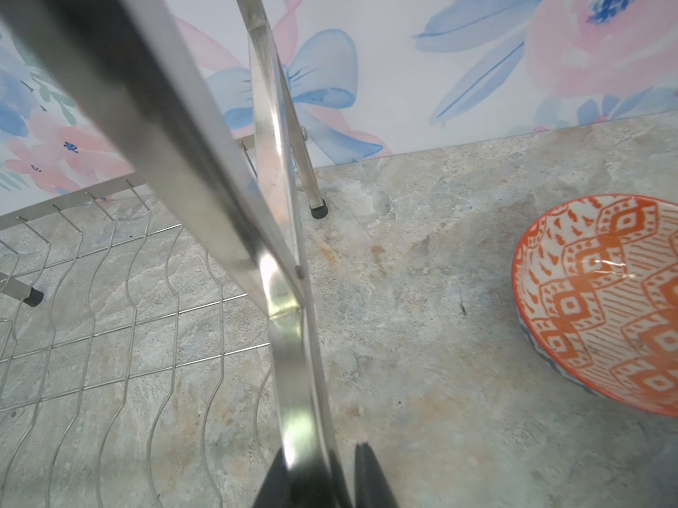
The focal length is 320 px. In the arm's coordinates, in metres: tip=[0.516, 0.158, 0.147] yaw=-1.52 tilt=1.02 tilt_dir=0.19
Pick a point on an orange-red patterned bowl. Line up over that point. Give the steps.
Orange-red patterned bowl: pixel (660, 303)
Where the gripper would land: (320, 464)
Error right in the image: about 0.188 m
Error up in the image: about 0.083 m
Image right, in the arm's axes = (cos(yaw), sin(yaw)) = (cos(-1.52), sin(-1.52)) = (0.051, -0.999)
Image up, in the arm's axes = (-sin(yaw), cos(yaw)) = (0.999, 0.051)
Move = error right * image right + error up * image up = 0.188 * (0.051, -0.999) + 0.083 * (0.999, 0.051) = (0.093, -0.184) m
Goal = tip + move = (0.516, 0.158) + (0.093, -0.184) = (0.609, -0.026) m
Distance to move = sqrt(0.093^2 + (-0.184)^2) = 0.206 m
Lined up before moving (within 0.02 m)? 0.206 >= 0.02, so no
